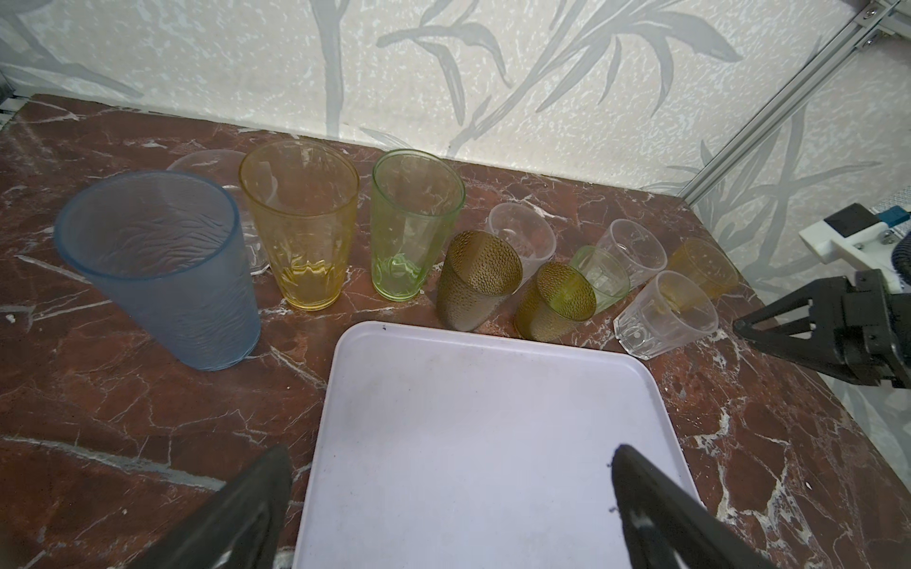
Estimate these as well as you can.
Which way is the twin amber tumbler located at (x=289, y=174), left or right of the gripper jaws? left
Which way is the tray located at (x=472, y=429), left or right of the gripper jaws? right
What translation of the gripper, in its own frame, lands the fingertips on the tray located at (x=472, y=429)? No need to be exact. right: 2 centimetres, down: 17 centimetres, forward: 16 centimetres
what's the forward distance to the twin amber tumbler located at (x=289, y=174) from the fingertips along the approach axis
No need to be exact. approximately 22 centimetres
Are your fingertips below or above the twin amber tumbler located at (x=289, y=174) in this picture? below
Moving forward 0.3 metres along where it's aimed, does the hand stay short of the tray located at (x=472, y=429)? no
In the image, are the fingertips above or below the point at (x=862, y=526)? above
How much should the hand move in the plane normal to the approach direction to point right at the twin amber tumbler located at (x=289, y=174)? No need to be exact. left: 14 centimetres, up: 4 centimetres
